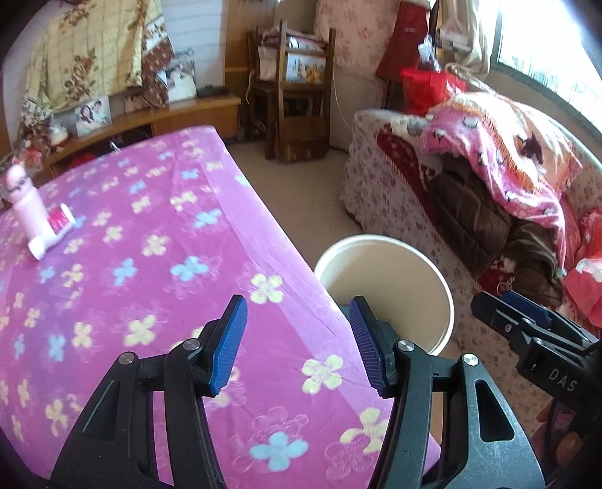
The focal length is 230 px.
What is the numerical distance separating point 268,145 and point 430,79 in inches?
39.76

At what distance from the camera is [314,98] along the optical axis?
126.2 centimetres

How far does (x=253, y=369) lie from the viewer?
18.2 centimetres

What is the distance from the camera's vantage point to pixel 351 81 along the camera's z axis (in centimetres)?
122.2

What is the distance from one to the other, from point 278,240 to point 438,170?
0.517 metres

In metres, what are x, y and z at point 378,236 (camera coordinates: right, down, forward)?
(0.159, -0.018, 0.442)

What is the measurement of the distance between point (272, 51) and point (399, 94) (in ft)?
2.704

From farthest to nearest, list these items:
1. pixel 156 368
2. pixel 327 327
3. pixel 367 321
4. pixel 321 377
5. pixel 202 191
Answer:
pixel 202 191 → pixel 327 327 → pixel 321 377 → pixel 367 321 → pixel 156 368

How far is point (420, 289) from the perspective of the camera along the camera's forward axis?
429 mm

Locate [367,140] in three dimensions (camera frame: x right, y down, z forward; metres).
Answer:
(0.250, -0.384, 0.754)

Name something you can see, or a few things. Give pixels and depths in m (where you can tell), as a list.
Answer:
- pink flowered cloth (132,263): 0.243 m
- white bucket (448,301): 0.349 m
- wooden chair (303,133): 1.290 m
- pink bottle (26,203)

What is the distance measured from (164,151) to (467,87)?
1.152 meters

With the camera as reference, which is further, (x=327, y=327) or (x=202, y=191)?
(x=202, y=191)

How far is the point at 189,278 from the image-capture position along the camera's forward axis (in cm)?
24.1

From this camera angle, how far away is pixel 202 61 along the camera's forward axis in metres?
1.081

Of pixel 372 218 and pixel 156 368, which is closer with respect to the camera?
pixel 156 368

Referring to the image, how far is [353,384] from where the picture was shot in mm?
179

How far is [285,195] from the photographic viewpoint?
114.3 centimetres
